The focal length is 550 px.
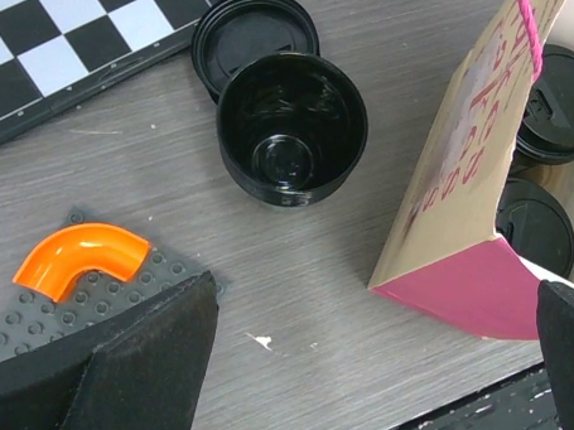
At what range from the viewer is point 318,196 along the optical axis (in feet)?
1.085

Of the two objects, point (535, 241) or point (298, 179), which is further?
point (298, 179)

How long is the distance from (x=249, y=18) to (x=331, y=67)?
0.411 ft

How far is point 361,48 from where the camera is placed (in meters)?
0.477

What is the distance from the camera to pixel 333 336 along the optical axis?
43.1 centimetres

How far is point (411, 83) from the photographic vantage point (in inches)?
18.66

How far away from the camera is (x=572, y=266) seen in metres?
0.336

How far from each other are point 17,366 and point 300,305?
34.7cm

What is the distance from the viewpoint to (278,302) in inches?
17.10

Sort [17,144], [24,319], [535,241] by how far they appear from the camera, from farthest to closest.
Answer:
1. [17,144]
2. [24,319]
3. [535,241]

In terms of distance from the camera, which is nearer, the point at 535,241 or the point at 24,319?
the point at 535,241

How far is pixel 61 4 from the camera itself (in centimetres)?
44.5

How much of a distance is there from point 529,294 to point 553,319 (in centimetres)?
9.9

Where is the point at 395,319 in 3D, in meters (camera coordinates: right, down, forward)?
(0.089, 0.086, 0.436)

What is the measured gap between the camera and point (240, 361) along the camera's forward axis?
0.425 m

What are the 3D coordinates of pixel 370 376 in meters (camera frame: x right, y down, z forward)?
(0.067, 0.129, 0.427)

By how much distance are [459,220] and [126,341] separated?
16.4 centimetres

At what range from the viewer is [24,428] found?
77 millimetres

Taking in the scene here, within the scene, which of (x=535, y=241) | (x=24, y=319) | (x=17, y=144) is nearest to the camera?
(x=535, y=241)

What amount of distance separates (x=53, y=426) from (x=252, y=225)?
0.362 meters

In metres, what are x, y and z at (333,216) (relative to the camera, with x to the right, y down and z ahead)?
(0.040, 0.001, 0.449)

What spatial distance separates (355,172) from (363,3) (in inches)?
6.15

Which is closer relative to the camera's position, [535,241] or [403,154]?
[535,241]
